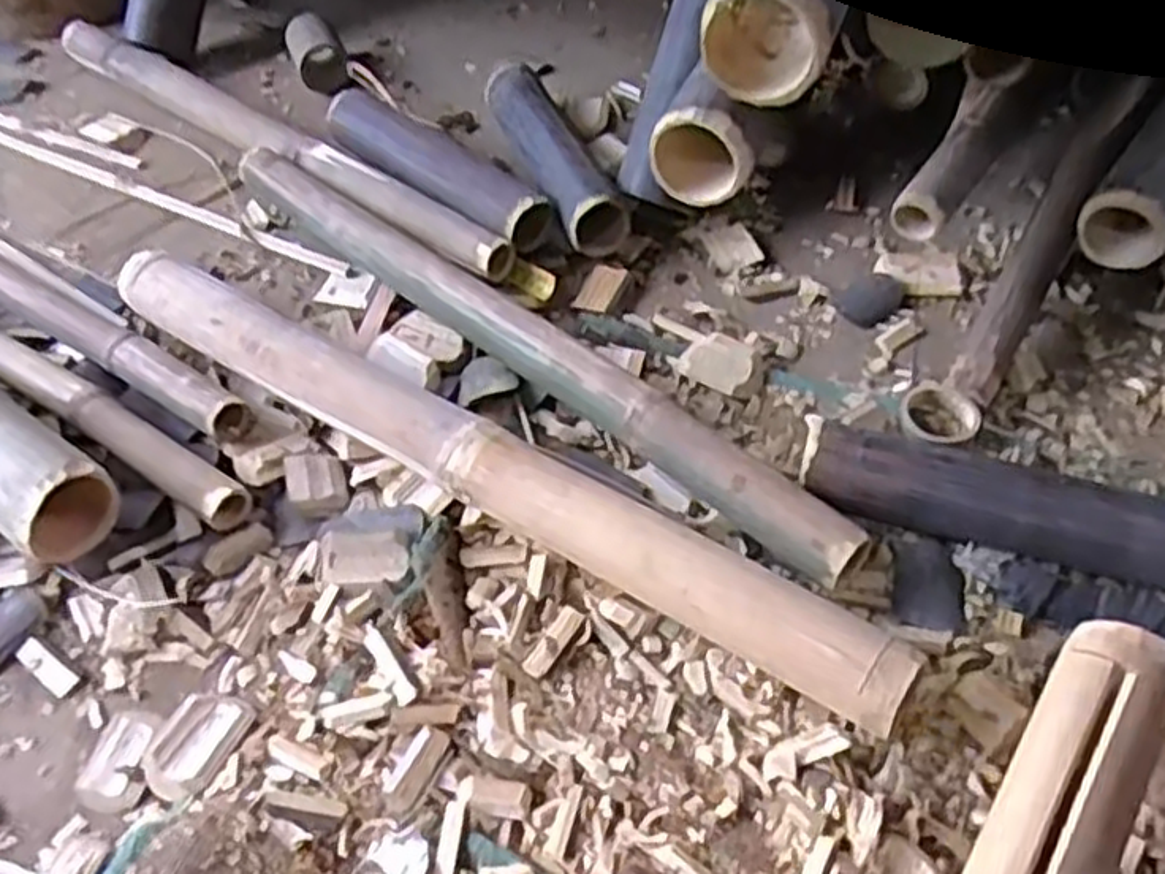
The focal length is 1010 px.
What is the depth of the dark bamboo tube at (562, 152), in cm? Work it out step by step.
Endpoints: (495, 69), (616, 251)
True size ≈ 19.9 cm
Apparent size = sqrt((616 - 495)^2 + (251 - 69)^2) = 219 px
Distance from the camera = focal length * true size / apparent size = 1010 * 19.9 / 219 = 91.8 cm
